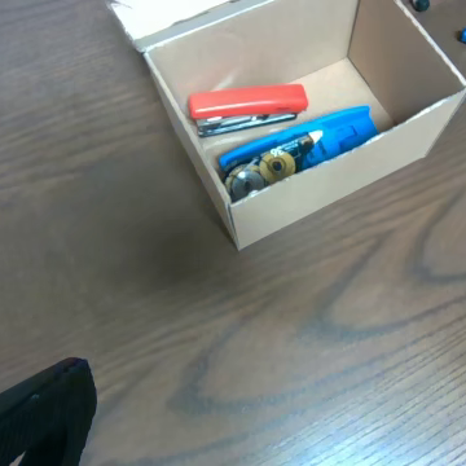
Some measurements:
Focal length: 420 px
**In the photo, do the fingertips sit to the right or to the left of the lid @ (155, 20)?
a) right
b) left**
a

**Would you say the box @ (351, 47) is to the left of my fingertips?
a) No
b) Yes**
a

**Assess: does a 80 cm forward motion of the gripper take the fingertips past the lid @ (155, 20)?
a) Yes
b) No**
a

